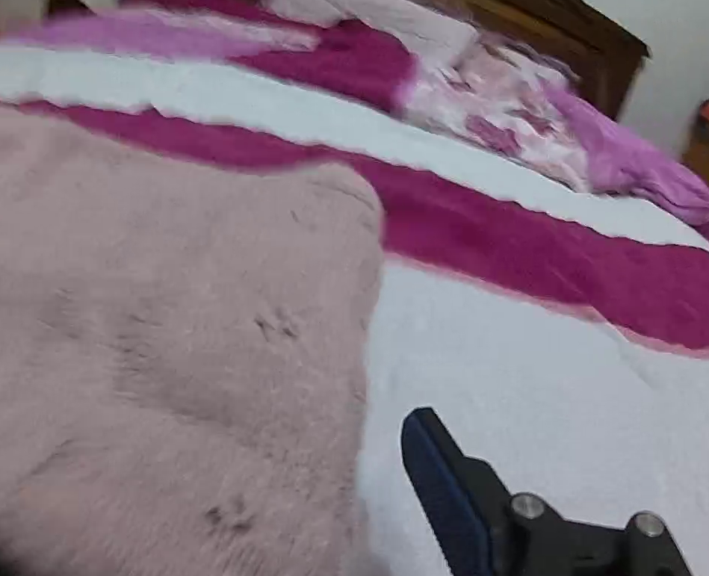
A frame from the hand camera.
Input: I'd like the distance from the camera to point column 151, row 382. [centimeters] Round it.
Output: 10cm
Input: Let me know the depth of point column 101, row 99. [centimeters] Round it.
Output: 38cm
Input: Between point column 447, row 146 and point column 171, row 409, what's closest to the camera?
Output: point column 171, row 409
Input: Does point column 71, row 206 lie beyond 20cm of the camera?
Output: no
Input: Could you check which is nearer to the camera, point column 77, row 425 or point column 639, row 297?
Output: point column 77, row 425
